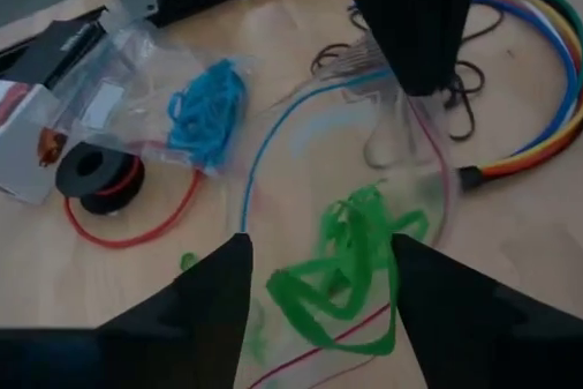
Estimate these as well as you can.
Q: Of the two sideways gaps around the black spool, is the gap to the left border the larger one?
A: No
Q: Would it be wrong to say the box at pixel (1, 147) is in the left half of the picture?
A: No
